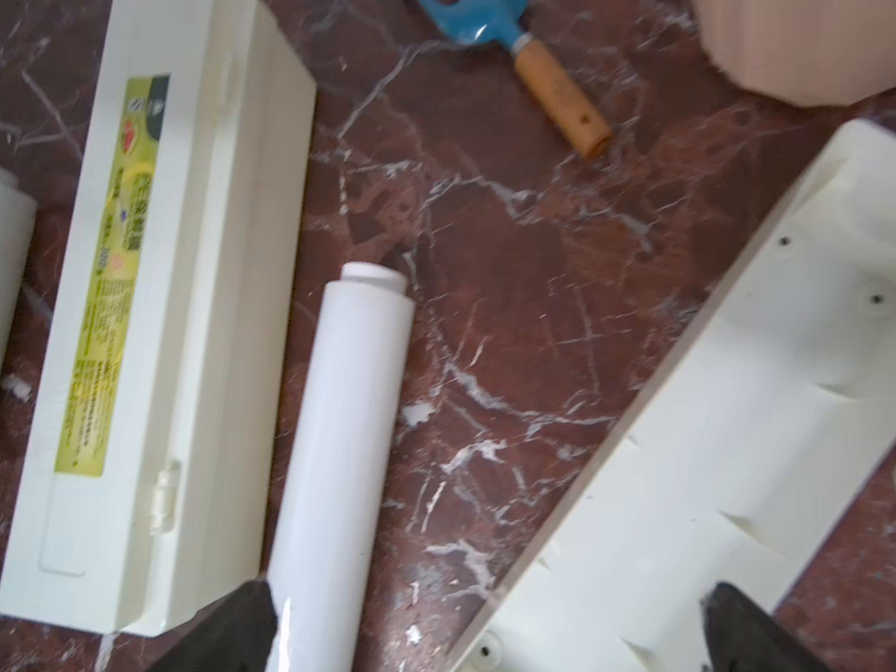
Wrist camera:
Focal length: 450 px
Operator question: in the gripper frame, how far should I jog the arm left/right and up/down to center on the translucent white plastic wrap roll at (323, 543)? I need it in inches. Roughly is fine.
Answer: Left: 4 in; down: 4 in
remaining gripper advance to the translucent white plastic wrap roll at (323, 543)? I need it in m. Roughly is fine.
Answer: 0.11 m
